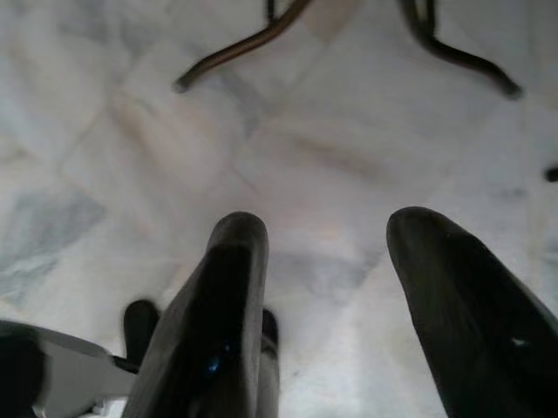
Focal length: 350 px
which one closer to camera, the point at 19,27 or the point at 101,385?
The point at 101,385

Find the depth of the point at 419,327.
Roughly 8.2 cm

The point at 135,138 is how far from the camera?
Roughly 68.8 cm

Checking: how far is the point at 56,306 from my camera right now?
Roughly 65.9 cm

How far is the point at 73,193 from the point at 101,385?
Roughly 44.6 cm

